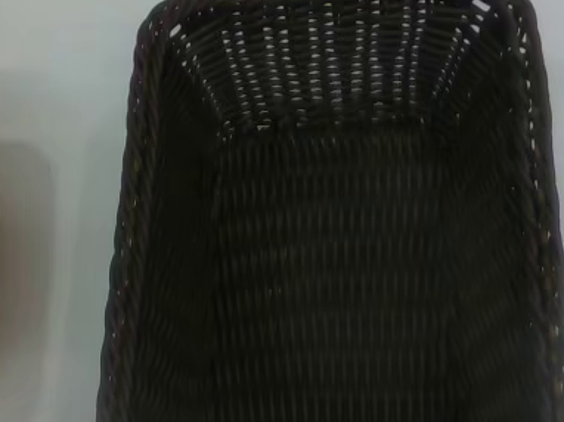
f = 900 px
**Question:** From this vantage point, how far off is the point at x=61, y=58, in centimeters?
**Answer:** 61 cm

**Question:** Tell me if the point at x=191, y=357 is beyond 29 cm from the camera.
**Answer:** yep

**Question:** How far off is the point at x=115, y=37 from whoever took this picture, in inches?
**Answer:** 24 in

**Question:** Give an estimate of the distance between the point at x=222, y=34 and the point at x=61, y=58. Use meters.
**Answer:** 0.17 m

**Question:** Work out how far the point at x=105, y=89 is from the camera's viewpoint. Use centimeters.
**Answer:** 60 cm

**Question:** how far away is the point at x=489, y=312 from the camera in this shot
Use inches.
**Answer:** 17 in

